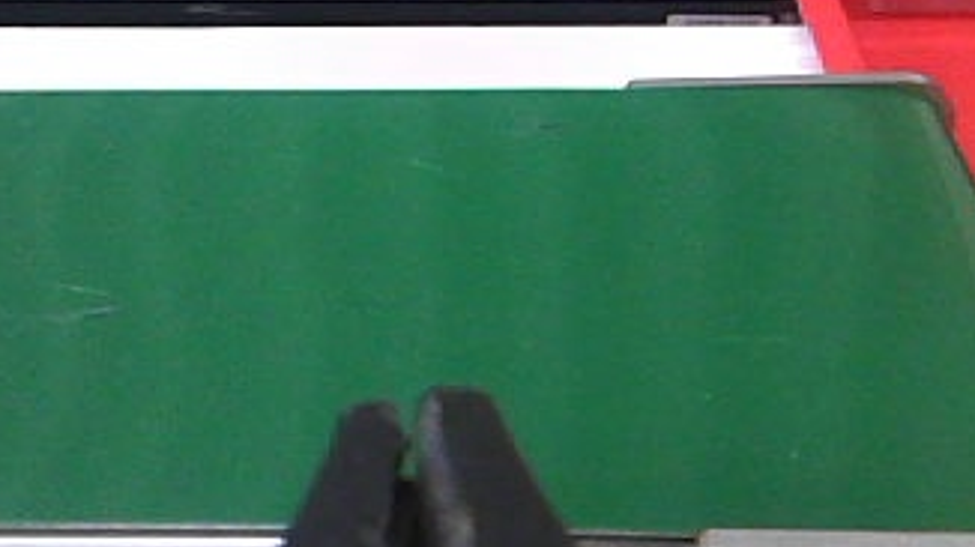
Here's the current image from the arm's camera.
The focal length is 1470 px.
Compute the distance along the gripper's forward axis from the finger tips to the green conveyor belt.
165 millimetres
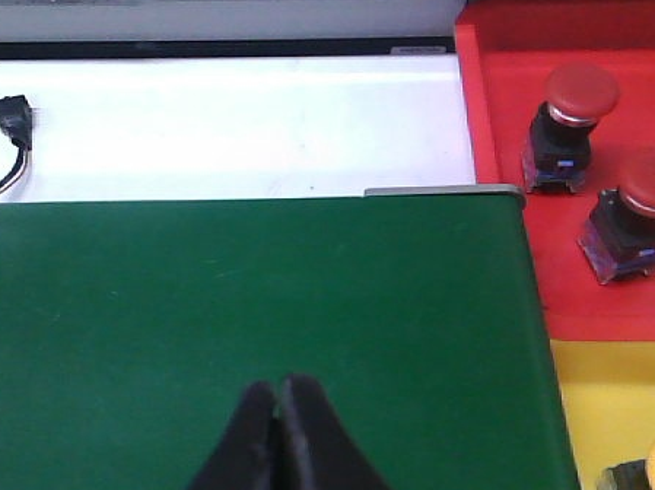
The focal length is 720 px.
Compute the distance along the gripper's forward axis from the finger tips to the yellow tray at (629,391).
219 millimetres
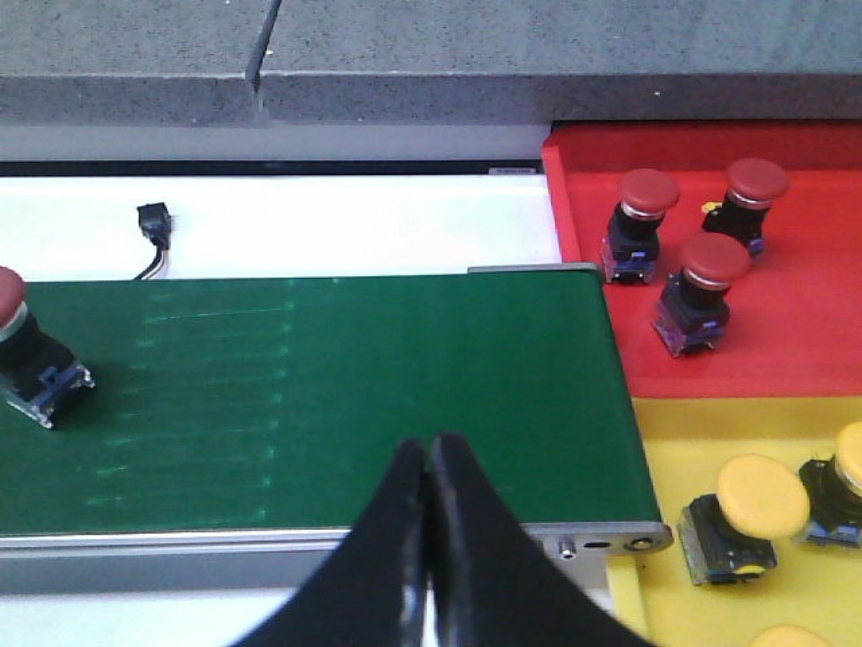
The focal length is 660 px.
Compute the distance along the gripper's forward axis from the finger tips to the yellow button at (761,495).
143 millimetres
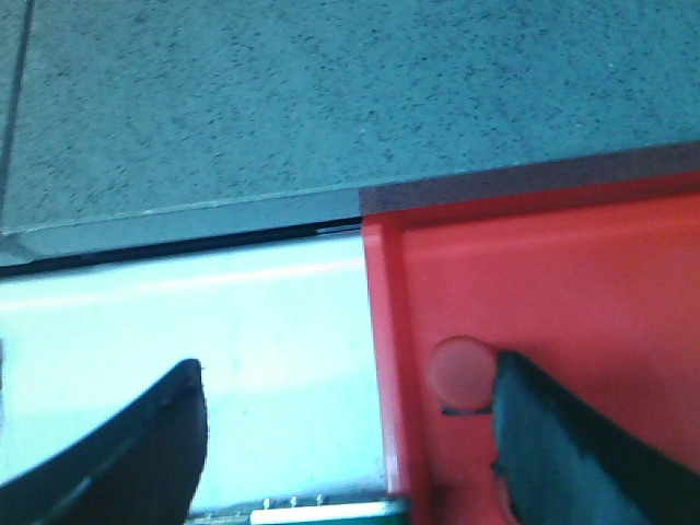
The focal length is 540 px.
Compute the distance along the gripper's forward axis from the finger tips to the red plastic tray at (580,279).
218 millimetres
